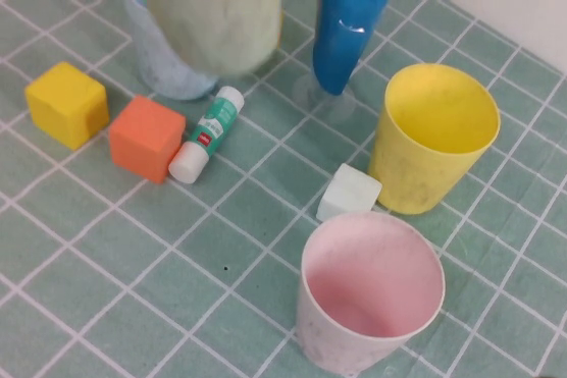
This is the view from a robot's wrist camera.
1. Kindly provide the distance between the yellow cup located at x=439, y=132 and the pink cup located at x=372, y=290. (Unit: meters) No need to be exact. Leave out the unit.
0.14
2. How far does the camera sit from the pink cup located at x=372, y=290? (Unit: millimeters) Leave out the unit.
398
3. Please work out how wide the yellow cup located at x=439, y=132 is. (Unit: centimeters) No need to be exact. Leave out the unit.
7
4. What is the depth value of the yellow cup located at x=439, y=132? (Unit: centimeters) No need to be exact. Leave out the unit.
46
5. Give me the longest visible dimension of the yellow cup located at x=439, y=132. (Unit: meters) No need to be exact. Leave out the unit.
0.11
